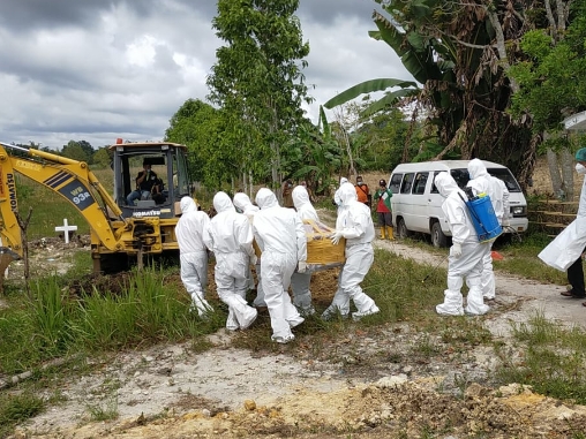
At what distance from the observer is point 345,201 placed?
6.83 m

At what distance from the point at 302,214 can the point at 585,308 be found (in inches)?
142

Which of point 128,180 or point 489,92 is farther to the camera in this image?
point 489,92

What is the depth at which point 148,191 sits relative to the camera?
11027mm

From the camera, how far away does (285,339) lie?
20.5 ft

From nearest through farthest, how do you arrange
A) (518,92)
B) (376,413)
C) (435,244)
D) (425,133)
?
(376,413) < (518,92) < (435,244) < (425,133)

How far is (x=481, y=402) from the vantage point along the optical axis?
13.8ft

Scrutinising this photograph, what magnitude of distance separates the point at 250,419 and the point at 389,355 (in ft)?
6.17

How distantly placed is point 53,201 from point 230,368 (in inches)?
1063

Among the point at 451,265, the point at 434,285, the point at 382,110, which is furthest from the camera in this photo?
the point at 382,110

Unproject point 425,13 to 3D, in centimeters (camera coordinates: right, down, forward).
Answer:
(319, -499, 1423)

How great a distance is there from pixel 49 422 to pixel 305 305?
332 centimetres

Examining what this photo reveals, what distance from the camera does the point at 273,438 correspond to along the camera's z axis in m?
3.97

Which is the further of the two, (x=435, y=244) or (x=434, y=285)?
(x=435, y=244)

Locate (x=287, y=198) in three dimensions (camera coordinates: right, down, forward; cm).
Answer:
(-17, -72, 2064)

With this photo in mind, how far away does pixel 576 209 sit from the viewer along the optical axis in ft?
39.4

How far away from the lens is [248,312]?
6.58m

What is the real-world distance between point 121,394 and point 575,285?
18.3 feet

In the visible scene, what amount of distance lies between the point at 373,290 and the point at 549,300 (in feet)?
7.50

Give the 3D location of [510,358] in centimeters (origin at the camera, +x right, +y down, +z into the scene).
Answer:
(197, 127, 530)

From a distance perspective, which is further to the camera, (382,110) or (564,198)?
(382,110)

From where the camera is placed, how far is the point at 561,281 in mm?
8681

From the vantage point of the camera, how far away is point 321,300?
319 inches
